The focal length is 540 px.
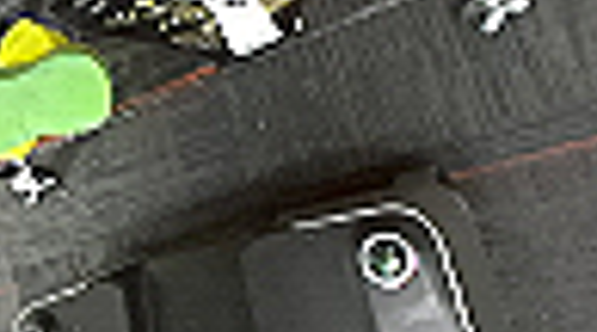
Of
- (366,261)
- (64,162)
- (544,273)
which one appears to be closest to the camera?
(366,261)

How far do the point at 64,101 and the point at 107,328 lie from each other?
31.9 centimetres

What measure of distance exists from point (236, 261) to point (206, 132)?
33.6cm

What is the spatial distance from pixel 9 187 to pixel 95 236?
0.265m

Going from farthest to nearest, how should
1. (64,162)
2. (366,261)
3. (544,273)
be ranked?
(64,162)
(544,273)
(366,261)

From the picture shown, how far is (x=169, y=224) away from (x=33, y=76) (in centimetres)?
39.9

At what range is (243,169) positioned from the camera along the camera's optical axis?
0.935 meters

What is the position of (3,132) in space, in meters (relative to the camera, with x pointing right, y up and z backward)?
(-0.412, 0.047, -0.701)

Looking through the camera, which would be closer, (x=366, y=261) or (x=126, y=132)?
(x=366, y=261)

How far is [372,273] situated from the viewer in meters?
0.573

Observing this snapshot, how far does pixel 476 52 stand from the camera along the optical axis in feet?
2.651

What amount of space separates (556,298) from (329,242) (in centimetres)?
37.0

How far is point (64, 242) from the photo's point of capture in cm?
107.3

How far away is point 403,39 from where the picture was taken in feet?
2.763

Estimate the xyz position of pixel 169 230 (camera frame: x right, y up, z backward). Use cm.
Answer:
(-24.3, -12.1, -98.7)

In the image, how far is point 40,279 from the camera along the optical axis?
1.099 meters

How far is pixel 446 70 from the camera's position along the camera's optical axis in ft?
2.697

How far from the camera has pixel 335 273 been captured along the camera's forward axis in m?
0.597

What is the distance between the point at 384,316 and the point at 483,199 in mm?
311

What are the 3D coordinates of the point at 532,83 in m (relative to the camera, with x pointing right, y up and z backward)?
(0.317, 0.115, -0.785)

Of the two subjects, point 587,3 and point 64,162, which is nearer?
point 587,3

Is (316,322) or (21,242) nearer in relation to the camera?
(316,322)

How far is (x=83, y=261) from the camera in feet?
3.467
